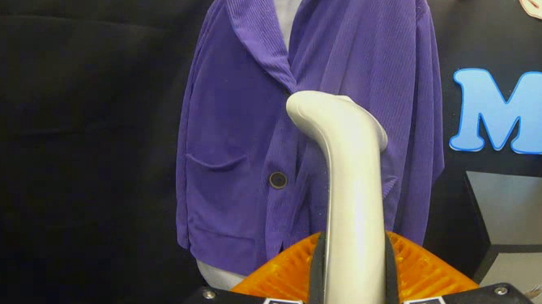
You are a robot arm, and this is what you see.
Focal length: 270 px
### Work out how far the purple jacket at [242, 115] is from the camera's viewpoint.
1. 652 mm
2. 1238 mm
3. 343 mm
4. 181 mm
3

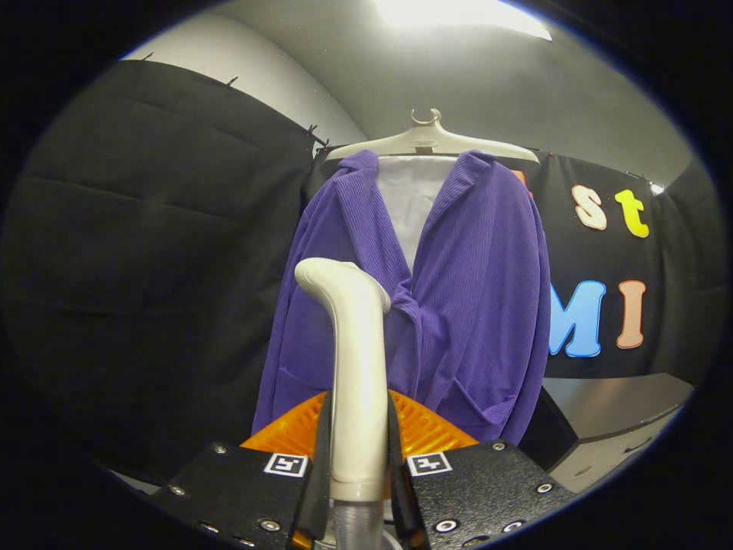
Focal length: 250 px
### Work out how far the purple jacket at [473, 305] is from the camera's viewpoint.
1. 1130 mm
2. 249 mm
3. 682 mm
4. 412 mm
2

